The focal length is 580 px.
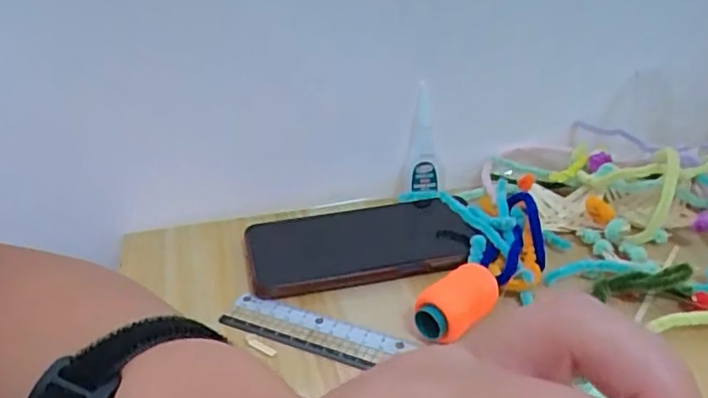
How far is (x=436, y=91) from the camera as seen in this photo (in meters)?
0.387

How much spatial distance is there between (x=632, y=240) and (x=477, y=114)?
0.485ft

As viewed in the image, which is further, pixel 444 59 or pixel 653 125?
pixel 653 125

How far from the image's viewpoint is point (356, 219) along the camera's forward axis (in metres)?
0.427

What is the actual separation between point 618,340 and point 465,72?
0.928ft

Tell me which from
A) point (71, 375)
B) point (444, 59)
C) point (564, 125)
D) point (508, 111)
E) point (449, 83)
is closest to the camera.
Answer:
point (71, 375)

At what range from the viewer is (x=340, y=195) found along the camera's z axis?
17.78 inches

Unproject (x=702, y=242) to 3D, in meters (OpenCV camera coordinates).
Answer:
(0.240, 0.030, 0.398)

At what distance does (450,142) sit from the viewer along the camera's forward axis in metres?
0.502

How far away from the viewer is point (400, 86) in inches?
11.55

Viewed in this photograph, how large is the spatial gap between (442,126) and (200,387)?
0.332m

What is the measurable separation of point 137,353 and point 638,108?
0.451 m

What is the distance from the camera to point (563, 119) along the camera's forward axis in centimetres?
52.2

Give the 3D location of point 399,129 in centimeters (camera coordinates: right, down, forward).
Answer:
(2.9, -4.4, 36.8)

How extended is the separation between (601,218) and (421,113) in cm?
14.6

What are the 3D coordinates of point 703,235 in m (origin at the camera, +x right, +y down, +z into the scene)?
(0.239, 0.025, 0.396)

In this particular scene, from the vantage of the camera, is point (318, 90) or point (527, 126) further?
point (527, 126)

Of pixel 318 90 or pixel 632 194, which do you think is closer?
pixel 318 90

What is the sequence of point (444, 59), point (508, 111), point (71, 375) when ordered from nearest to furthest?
point (71, 375), point (444, 59), point (508, 111)

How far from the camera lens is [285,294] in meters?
0.354

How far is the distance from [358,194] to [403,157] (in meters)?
0.051

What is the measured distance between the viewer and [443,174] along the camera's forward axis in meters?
0.475

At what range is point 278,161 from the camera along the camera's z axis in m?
0.374
